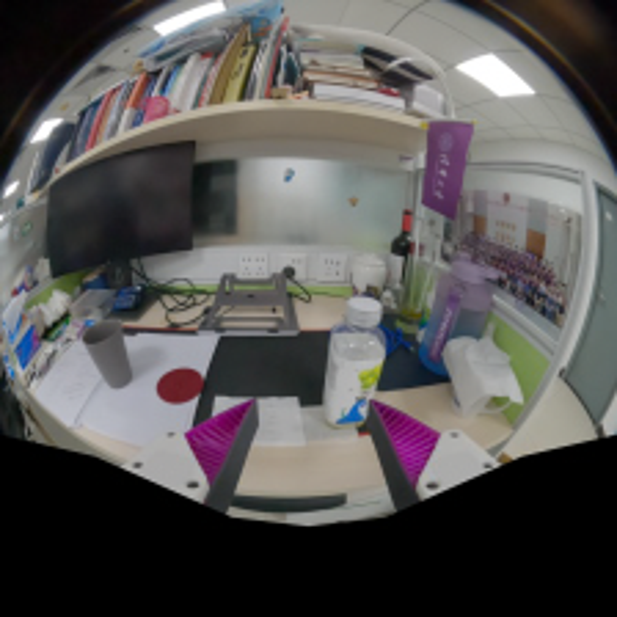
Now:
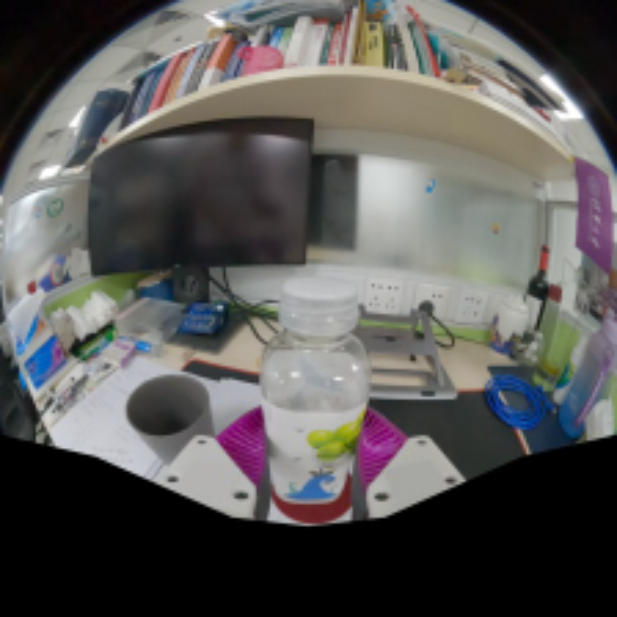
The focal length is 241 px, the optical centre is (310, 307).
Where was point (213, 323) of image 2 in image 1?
[133, 300]
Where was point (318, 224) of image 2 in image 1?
[202, 217]
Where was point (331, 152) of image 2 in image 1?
[211, 161]
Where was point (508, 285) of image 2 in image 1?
[374, 247]
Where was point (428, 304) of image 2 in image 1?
[290, 269]
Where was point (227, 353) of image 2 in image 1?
[143, 320]
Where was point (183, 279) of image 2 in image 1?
[113, 272]
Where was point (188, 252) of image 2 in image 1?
[115, 249]
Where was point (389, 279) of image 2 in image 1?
[256, 253]
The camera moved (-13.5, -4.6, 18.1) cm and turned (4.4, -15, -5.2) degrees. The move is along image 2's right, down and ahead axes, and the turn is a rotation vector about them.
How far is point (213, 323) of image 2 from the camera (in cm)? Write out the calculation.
Same point in image 1: (133, 300)
Lens distortion: too large to triangulate
Estimated depth: about 46.6 cm
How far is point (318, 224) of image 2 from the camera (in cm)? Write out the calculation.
Same point in image 1: (202, 217)
Lens distortion: too large to triangulate
Estimated depth: about 50.6 cm
